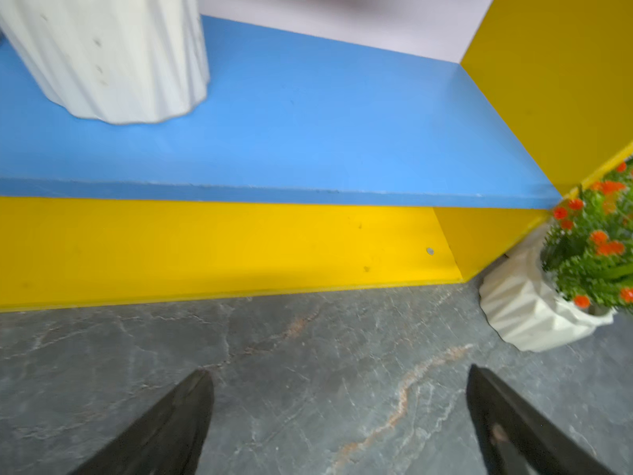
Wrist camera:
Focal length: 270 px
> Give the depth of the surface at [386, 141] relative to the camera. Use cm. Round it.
20
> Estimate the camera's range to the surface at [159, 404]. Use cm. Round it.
8
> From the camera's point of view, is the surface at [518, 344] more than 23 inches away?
Nope.
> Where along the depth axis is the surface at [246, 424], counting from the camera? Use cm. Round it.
21
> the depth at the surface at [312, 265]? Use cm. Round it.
28
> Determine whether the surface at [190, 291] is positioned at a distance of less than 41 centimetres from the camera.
Yep.
